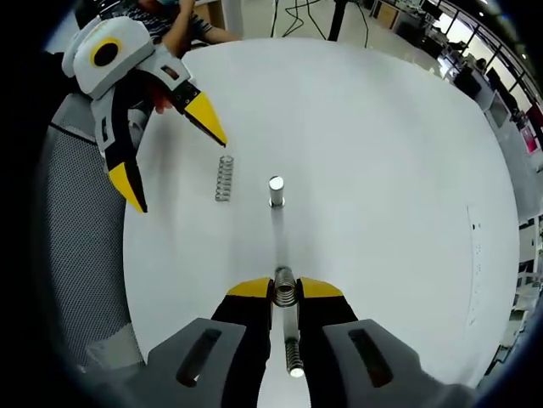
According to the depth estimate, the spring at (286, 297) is 10.2 cm from the camera.
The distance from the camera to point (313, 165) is 20.2 cm.
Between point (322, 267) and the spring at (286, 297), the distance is 7.9 cm.
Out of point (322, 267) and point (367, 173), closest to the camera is point (322, 267).
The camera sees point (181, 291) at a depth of 16.0 cm.
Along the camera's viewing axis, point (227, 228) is 18.1 cm out.
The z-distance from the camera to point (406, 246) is 17.4 cm.
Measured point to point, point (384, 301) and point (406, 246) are 7.1 cm apart.
